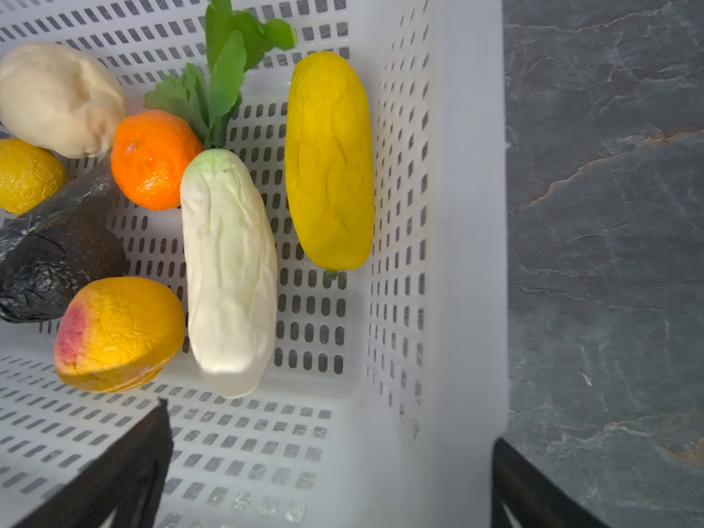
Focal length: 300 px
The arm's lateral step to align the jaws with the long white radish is 40 millimeters left.
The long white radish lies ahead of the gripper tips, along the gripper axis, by 74 millimeters.
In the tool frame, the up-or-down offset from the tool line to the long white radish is 8 millimeters up.
